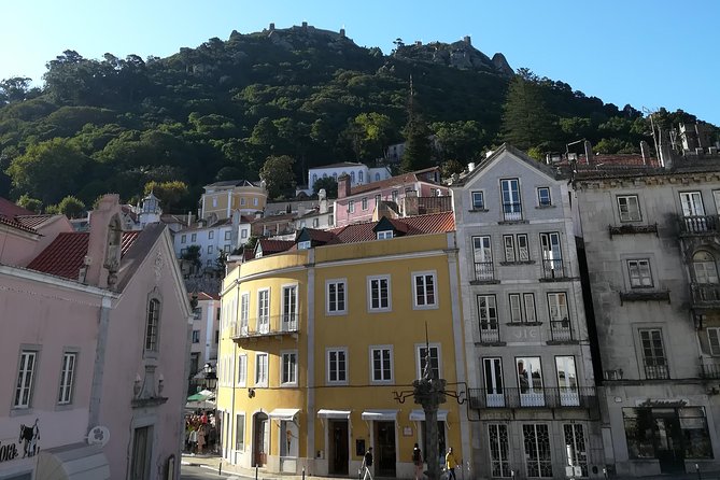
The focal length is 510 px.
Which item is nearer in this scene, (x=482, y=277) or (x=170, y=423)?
(x=170, y=423)

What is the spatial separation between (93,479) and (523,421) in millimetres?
18183

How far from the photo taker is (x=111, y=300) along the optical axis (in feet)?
59.4

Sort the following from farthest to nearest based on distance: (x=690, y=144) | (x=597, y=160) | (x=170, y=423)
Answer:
(x=597, y=160)
(x=690, y=144)
(x=170, y=423)

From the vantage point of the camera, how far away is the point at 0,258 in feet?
56.3

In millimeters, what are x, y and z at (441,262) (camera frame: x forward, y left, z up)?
(27141, -4332, -1169)

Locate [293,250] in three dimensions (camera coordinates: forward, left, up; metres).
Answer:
(31.05, 4.04, -0.62)

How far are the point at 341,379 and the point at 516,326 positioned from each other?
9449mm

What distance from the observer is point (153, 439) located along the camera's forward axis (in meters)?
20.8

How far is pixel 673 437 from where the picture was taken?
23.6 metres

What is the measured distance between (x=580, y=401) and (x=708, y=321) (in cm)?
739

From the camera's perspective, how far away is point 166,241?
22516 mm

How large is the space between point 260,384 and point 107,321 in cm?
1347

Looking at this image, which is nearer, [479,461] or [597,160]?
[479,461]

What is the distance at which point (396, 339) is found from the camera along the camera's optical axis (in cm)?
2680

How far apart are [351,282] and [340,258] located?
4.95 ft

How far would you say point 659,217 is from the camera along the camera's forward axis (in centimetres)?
2655

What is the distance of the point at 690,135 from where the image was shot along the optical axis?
40688 mm

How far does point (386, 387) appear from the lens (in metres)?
26.2

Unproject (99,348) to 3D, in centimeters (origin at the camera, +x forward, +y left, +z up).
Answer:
(1748, 889, -369)

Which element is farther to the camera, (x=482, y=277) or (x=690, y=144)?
(x=690, y=144)

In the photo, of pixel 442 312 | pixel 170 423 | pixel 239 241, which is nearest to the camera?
pixel 170 423

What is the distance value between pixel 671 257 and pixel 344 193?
4769 centimetres
